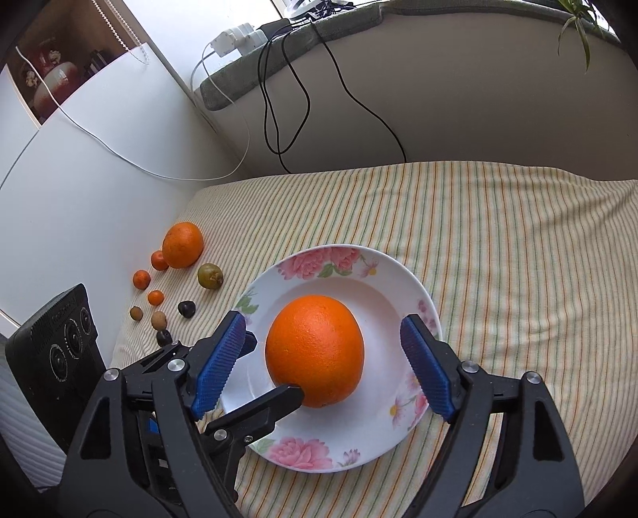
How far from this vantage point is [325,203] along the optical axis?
0.29 m

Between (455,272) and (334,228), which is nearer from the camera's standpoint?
(455,272)

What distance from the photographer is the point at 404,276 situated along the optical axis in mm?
166

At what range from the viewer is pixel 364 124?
0.39 metres

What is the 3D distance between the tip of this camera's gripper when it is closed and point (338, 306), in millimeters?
19

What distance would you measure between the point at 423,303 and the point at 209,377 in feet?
0.43

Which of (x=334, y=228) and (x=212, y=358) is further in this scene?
(x=334, y=228)

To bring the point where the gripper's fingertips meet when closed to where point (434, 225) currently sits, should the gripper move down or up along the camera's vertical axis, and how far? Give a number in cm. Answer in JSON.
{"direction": "up", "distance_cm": 6.1}

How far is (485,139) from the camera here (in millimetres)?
309

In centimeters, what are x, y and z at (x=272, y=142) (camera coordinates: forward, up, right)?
(47.3, 23.0, -10.2)

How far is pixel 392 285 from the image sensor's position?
0.569ft

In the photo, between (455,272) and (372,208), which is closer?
(455,272)

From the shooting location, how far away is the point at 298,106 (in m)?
0.38

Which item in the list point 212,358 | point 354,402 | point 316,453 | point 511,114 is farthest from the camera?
point 511,114

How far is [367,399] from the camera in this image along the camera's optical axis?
145 millimetres

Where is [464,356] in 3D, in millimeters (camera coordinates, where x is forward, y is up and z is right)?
(141, -74, 101)

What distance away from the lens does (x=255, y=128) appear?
46.6 cm

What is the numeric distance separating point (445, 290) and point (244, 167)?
0.57 m

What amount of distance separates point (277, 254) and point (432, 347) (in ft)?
0.72

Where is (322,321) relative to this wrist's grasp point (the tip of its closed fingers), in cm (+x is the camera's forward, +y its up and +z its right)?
(0.5, -0.3, 0.0)

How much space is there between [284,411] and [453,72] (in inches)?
16.60

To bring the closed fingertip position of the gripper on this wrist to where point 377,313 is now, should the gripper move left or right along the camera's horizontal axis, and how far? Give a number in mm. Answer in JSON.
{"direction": "right", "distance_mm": 41}

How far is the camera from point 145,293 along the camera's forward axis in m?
0.37

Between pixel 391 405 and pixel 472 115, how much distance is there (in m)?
0.40

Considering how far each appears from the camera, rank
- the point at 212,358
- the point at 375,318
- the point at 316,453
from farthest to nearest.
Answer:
the point at 375,318, the point at 316,453, the point at 212,358

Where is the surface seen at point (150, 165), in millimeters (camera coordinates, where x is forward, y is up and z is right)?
(403, 181, -358)

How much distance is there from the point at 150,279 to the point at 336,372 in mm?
437
